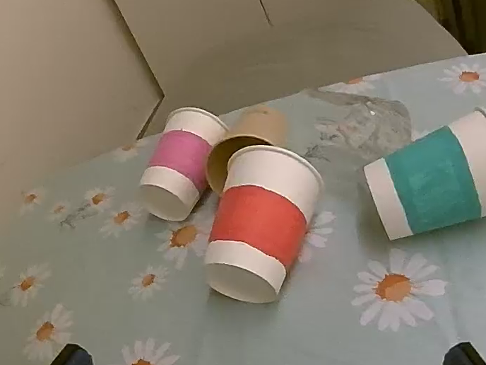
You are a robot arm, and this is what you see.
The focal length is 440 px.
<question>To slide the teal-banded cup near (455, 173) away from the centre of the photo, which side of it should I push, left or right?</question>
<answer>left</answer>
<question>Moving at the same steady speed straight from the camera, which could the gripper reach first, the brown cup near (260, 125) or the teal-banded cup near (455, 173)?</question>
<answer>the teal-banded cup</answer>
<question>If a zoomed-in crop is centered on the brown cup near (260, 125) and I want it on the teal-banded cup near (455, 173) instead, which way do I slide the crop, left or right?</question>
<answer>right</answer>
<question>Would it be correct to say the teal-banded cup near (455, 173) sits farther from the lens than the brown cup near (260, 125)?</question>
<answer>no</answer>
